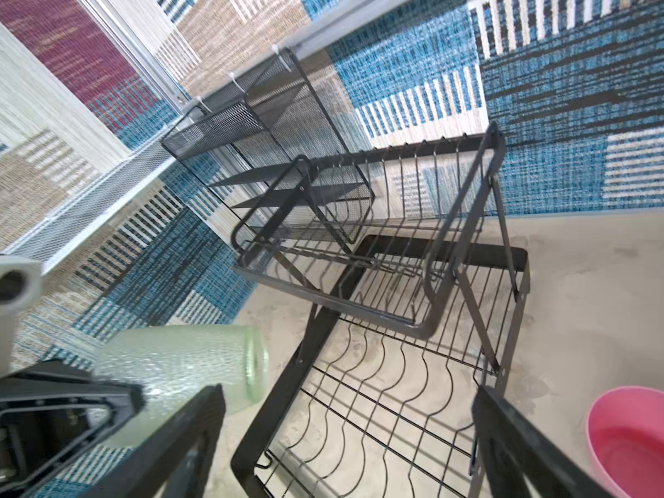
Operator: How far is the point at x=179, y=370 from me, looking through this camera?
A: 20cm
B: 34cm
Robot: A
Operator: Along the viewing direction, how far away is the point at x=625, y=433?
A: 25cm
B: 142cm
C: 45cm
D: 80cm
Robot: A
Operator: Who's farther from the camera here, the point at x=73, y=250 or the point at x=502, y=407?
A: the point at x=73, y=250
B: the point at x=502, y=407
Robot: A
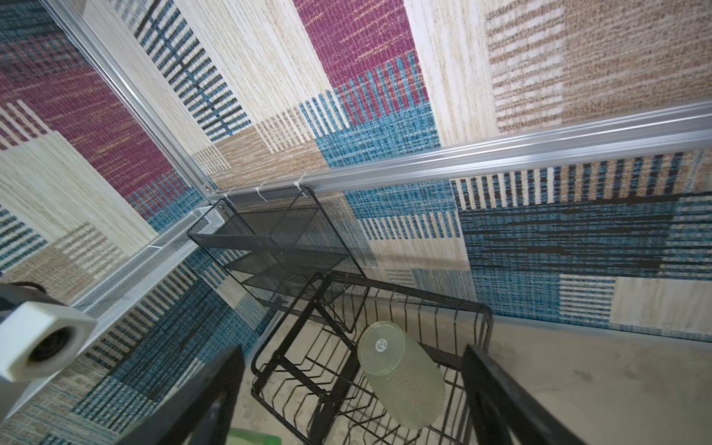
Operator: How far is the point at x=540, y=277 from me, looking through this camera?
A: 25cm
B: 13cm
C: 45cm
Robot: C
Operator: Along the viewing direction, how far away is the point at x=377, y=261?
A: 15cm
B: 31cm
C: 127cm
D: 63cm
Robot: D
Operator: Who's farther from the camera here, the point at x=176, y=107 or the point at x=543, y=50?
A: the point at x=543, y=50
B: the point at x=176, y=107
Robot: B
